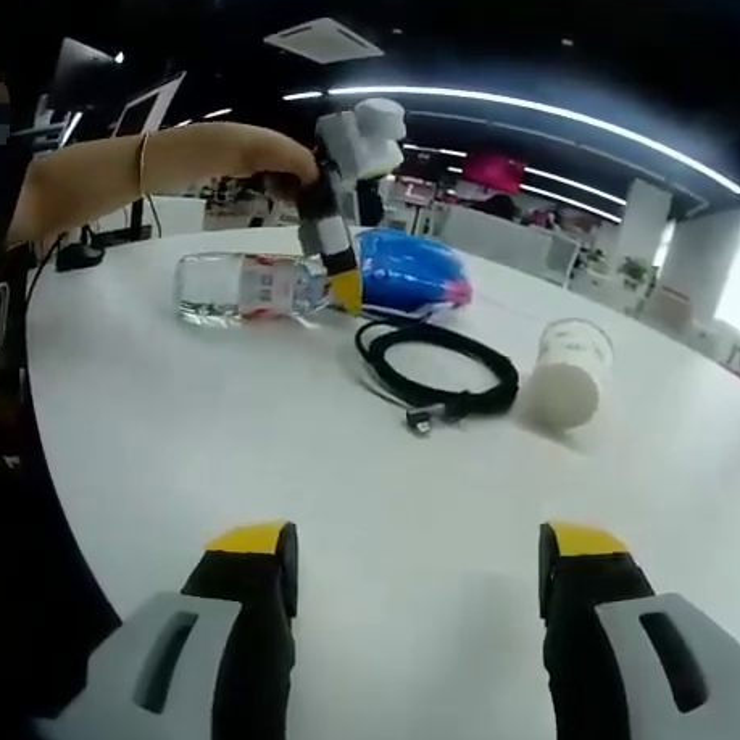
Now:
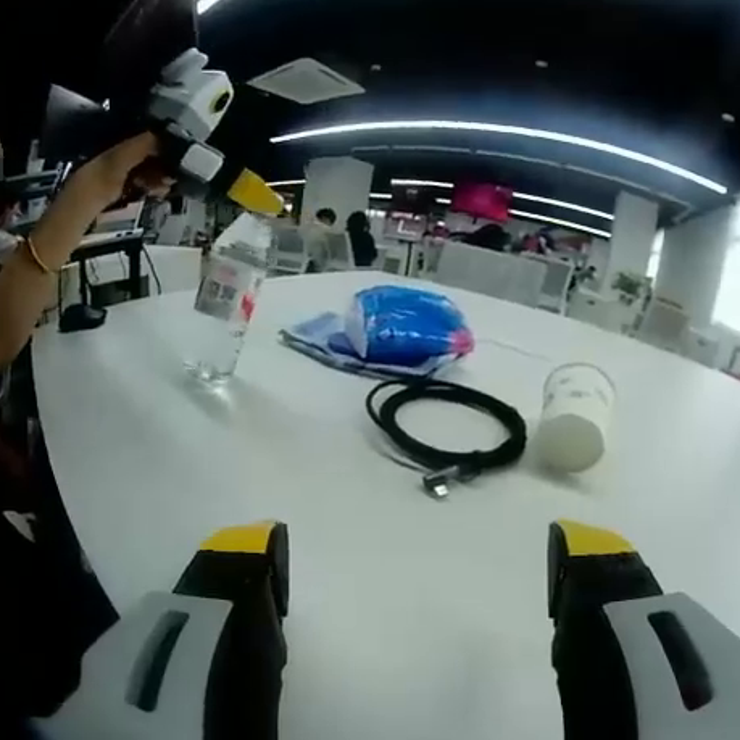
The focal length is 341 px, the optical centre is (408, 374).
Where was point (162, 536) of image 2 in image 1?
[129, 454]
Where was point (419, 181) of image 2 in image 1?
[432, 148]
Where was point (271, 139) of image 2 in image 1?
[284, 96]
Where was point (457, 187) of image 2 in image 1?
[469, 157]
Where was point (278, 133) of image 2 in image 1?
[291, 90]
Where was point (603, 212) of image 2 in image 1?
[615, 196]
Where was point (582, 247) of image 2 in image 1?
[591, 229]
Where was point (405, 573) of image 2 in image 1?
[379, 507]
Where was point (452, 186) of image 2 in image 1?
[464, 155]
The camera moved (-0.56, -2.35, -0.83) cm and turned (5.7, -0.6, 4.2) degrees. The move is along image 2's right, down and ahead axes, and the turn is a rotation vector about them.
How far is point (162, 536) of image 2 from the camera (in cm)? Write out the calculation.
In image 1: (129, 454)
Lens distortion: too large to triangulate
Estimated depth ~ 13.5 cm
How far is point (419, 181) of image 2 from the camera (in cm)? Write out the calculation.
In image 1: (432, 148)
Lens distortion: too large to triangulate
Estimated depth ~ 438.3 cm
